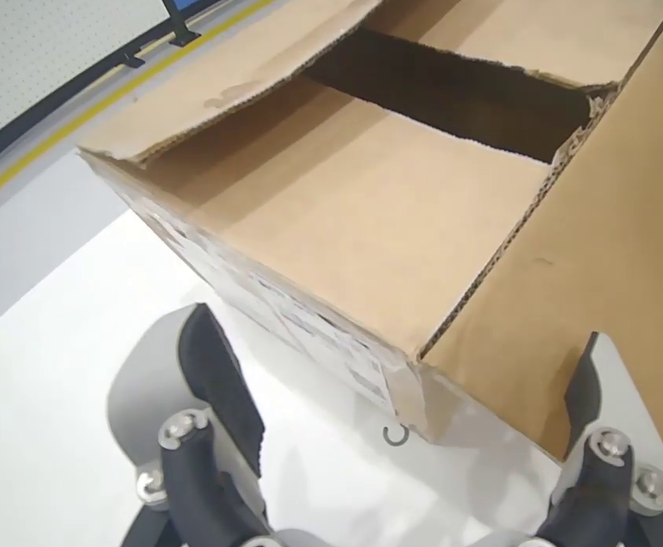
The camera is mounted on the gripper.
Q1. depth from camera for the box at x=358, y=233
Reply in plain English.
A1. About 16.1 cm from the camera.

Q2. what's the real distance the box at x=358, y=233 to the spot at x=539, y=93
Reply in plain English.
A2. 26.4 cm

Q3. please estimate depth for the spot at x=331, y=114
Reply in plain English.
A3. The spot at x=331, y=114 sits about 21.2 cm away.

Q4. Camera-to-spot at x=87, y=377 range? Reply in plain English.
A4. About 35.3 cm from the camera.

Q5. Need to know how much deeper the spot at x=539, y=93 is than the spot at x=632, y=76. Reply in plain English.
A5. The spot at x=539, y=93 sits 12.8 cm further back.

